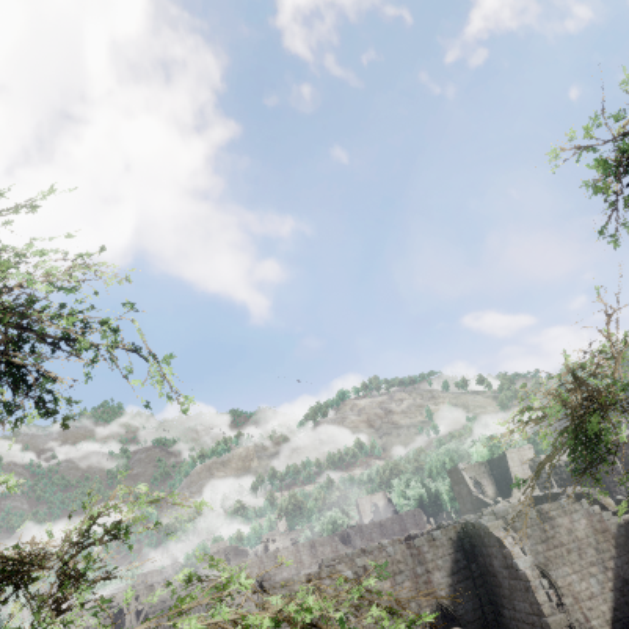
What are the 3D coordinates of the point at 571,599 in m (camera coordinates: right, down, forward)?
(12.52, 13.88, 23.62)

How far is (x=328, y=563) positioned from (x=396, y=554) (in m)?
9.20

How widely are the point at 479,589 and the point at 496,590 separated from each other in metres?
1.23

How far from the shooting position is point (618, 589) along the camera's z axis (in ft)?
78.9

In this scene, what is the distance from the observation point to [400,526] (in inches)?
2723

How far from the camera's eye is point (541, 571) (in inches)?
943

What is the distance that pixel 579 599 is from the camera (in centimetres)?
2367

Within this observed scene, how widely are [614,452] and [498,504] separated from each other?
1675 inches

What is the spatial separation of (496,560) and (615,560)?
8029mm

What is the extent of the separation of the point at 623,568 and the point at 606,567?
3.06 ft

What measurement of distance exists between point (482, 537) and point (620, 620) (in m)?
8.50

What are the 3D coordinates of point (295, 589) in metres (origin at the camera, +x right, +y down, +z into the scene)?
(-0.79, 12.40, 22.41)

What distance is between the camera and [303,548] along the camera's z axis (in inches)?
2670

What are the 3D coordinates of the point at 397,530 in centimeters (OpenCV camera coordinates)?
(1172, 3022, 6885)

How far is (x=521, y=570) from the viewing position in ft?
64.2

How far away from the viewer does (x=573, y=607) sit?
77.0 ft

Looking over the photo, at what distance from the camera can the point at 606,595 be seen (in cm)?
2386

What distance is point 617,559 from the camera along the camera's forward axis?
80.9 ft
